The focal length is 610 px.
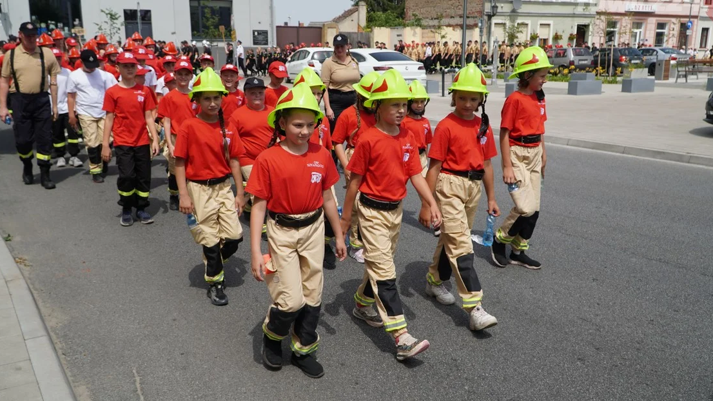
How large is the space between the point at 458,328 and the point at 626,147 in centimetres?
834

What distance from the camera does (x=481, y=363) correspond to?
3.96 m

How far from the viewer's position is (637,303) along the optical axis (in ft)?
15.8

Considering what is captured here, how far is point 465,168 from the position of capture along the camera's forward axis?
14.9 feet

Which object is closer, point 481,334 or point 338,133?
point 481,334

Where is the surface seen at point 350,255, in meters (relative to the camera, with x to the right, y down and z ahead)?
(-0.06, 0.55, 6.13)

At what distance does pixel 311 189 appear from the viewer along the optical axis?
371 cm

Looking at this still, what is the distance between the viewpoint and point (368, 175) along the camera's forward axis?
13.5 feet

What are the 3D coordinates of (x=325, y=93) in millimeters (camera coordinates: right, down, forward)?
(-419, -1471, 8380)

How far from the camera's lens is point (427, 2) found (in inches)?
2079

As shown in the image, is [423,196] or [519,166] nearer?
[423,196]

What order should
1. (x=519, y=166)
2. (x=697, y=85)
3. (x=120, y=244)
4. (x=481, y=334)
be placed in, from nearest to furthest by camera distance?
(x=481, y=334) → (x=519, y=166) → (x=120, y=244) → (x=697, y=85)

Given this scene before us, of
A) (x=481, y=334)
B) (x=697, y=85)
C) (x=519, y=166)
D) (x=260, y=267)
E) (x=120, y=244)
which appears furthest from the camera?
(x=697, y=85)

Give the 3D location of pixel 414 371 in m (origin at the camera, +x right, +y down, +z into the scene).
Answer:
(0.37, 1.08, 3.88)

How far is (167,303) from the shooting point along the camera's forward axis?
5001mm

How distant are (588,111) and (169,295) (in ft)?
48.6

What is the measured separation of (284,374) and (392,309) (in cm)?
80

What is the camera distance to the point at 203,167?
503cm

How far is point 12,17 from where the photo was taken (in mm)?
38931

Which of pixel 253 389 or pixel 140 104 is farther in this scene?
pixel 140 104

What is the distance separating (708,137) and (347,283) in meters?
10.4

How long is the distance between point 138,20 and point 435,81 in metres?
23.2

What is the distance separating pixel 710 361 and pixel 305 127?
9.77ft
